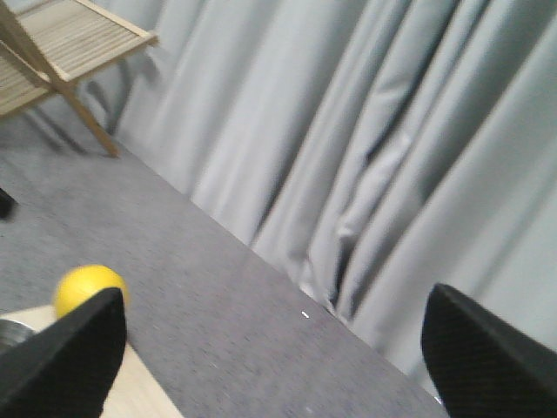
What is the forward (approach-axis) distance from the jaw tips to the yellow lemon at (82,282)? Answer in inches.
The approach-axis offset between the TCP and the yellow lemon at (82,282) is 10.1 in.
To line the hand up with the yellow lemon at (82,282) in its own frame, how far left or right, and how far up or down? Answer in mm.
The alignment correction needed for the yellow lemon at (82,282) in the gripper frame is 185 mm to the left and 144 mm down.
